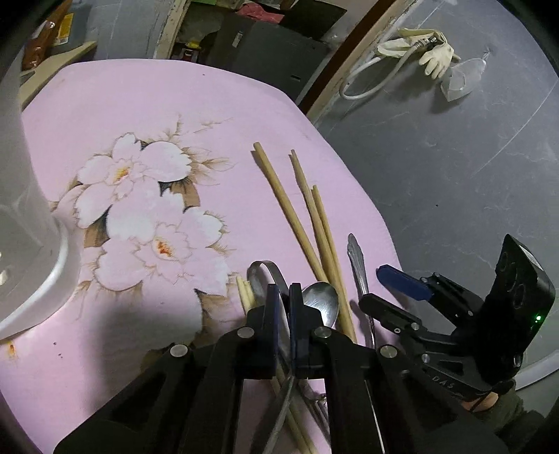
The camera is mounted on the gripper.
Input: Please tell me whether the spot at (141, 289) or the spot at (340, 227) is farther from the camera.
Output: The spot at (340, 227)
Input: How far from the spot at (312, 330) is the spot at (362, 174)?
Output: 90.1 centimeters
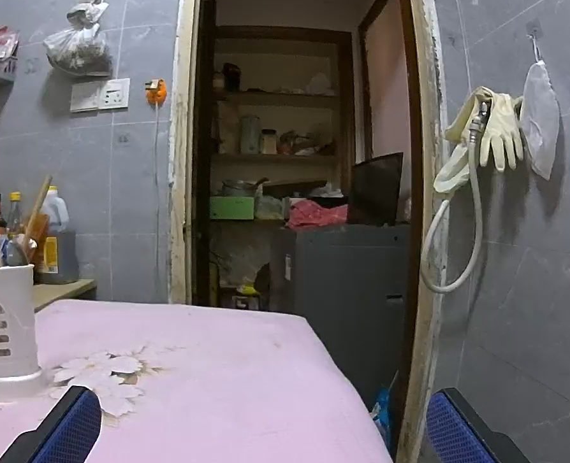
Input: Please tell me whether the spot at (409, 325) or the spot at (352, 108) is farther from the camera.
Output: The spot at (352, 108)
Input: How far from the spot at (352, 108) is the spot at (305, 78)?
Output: 35.8 centimeters
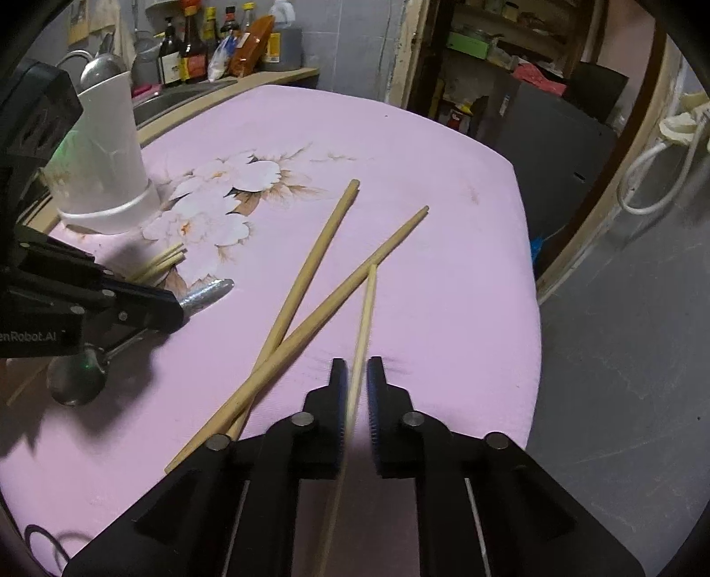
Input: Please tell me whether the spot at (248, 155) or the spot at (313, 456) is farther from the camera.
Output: The spot at (248, 155)
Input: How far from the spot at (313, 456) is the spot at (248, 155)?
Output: 26.0 centimeters
